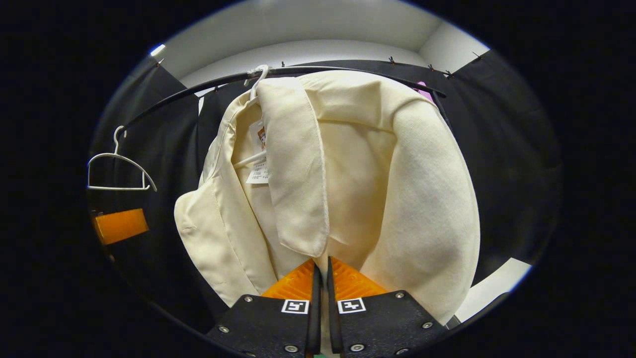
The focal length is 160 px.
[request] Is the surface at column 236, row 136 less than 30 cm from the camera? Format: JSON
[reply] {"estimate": true}
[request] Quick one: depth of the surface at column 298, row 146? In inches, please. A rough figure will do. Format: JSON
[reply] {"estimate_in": 4}
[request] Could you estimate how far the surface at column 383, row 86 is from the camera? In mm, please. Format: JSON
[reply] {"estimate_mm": 90}
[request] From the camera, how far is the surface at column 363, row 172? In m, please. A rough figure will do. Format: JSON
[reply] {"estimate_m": 0.12}
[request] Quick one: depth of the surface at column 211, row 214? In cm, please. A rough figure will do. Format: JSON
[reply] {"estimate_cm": 18}
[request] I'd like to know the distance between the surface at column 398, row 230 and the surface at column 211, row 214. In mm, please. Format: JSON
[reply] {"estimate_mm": 216}
